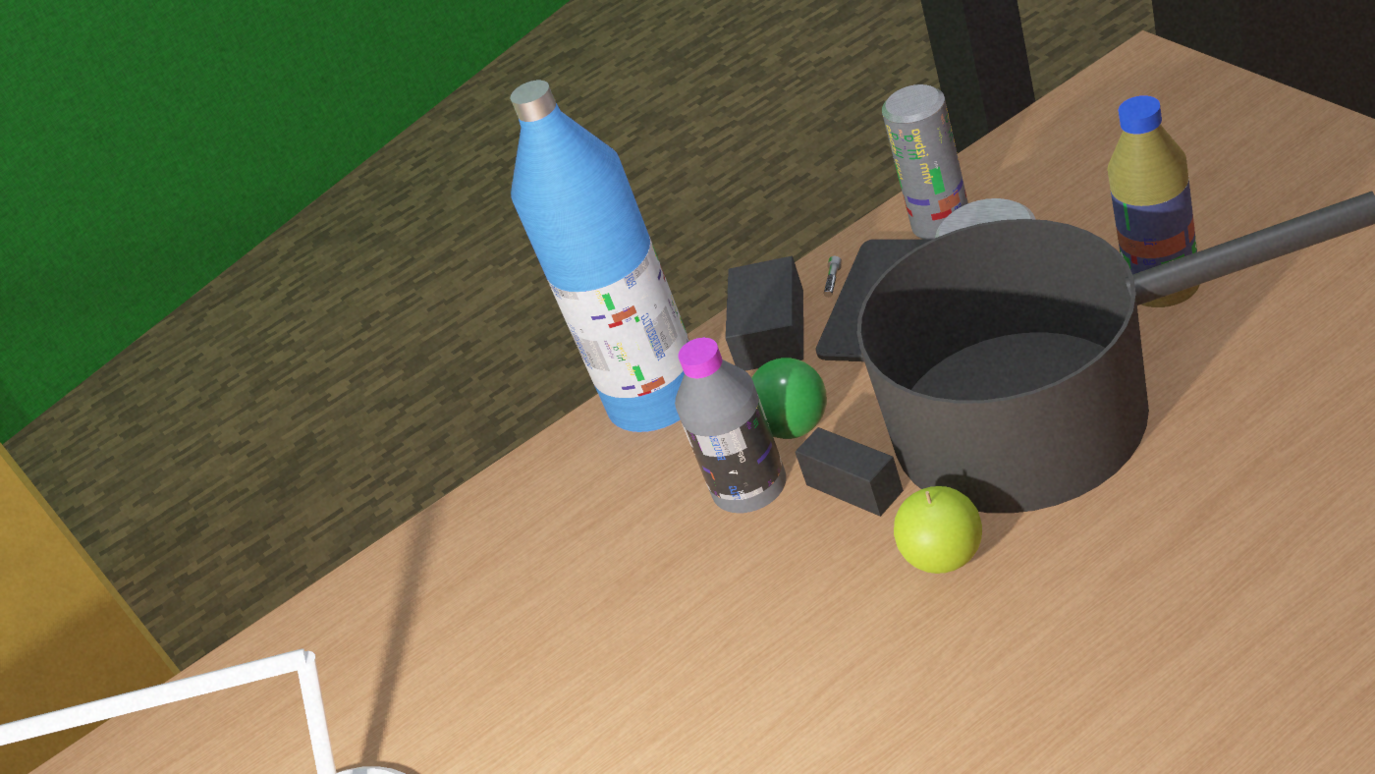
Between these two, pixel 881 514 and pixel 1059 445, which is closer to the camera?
pixel 1059 445

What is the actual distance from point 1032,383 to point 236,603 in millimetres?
1863

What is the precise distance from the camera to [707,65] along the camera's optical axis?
3646 mm

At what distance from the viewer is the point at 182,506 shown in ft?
9.942

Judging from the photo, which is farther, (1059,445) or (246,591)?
(246,591)

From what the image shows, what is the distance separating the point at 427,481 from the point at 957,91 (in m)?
1.165

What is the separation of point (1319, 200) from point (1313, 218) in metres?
0.239

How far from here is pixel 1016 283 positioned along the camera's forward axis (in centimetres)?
129.5

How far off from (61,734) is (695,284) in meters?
1.332

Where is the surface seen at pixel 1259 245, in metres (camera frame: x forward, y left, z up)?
(1.138, -0.394, 0.098)

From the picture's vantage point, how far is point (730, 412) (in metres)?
1.211

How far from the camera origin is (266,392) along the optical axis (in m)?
3.218

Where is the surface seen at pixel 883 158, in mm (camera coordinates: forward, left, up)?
(3192, -378, 441)

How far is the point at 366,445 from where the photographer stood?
3004 mm

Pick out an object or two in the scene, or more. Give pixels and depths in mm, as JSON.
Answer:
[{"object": "box", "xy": [850, 470], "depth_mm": 1220}, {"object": "ball", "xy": [791, 397], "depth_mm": 1277}]

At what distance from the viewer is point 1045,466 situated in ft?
3.813

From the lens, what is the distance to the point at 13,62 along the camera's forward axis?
10.302ft
